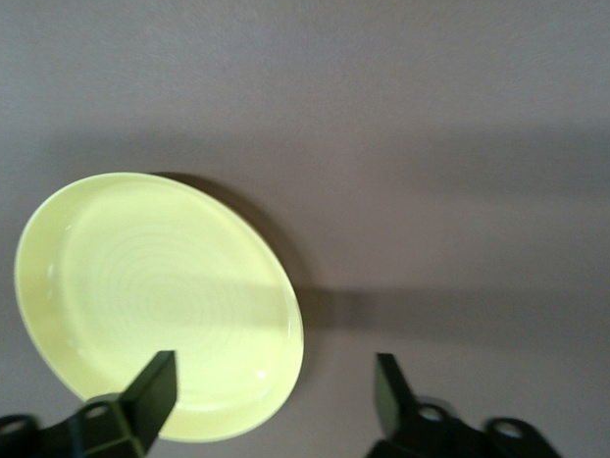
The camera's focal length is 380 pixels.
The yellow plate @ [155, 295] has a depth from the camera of 0.239 m.
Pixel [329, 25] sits 0.174 m from the camera.
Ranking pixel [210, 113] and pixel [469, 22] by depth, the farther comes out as pixel [210, 113].
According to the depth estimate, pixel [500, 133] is 0.176 m from the camera.
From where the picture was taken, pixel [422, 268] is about 0.205 m away.
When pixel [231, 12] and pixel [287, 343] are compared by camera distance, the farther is pixel [287, 343].
